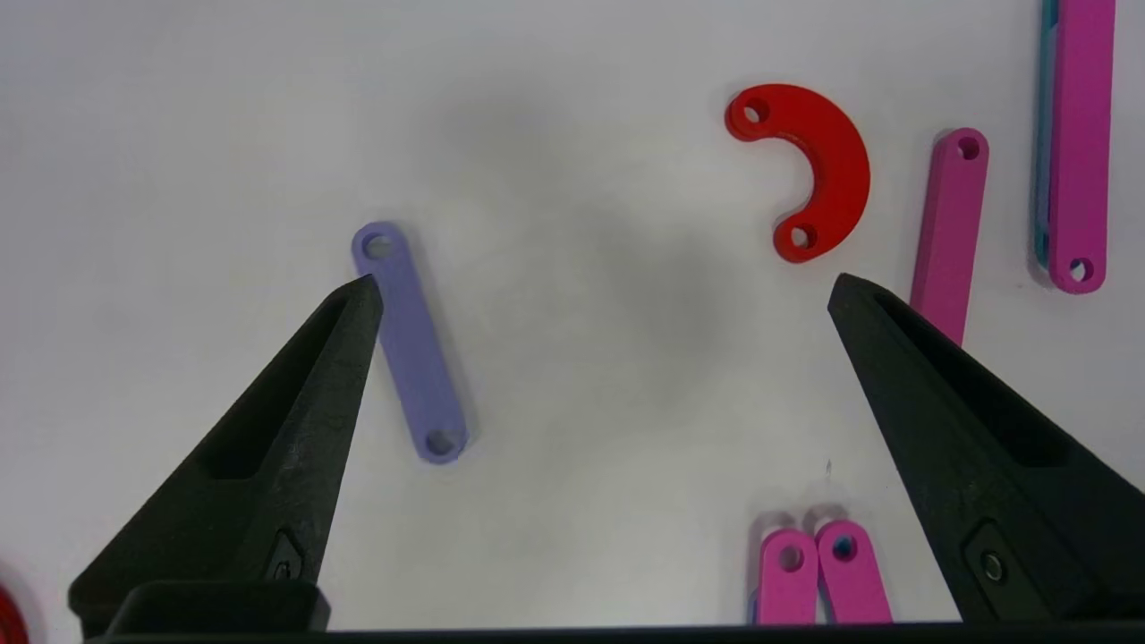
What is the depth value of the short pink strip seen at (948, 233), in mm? 218 mm
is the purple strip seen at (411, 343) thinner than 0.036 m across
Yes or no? yes
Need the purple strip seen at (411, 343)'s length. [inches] 3 in
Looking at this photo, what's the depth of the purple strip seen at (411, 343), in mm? 201 mm
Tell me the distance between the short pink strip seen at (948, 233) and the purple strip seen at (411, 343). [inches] 8 in
